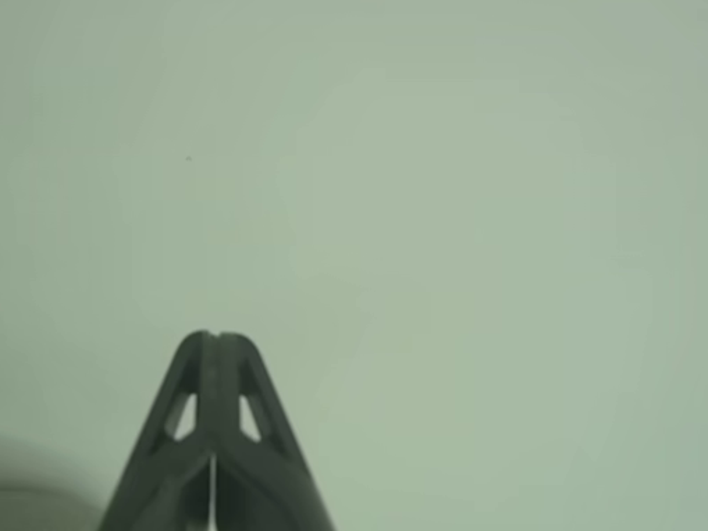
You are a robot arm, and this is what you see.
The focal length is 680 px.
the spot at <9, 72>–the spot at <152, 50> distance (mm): 118
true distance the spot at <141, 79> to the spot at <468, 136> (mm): 268
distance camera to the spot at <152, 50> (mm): 522
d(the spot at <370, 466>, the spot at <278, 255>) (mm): 284
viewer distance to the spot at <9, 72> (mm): 511
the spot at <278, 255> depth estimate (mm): 620
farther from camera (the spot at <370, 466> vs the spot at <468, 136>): spot at <370, 466>
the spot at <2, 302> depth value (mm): 604
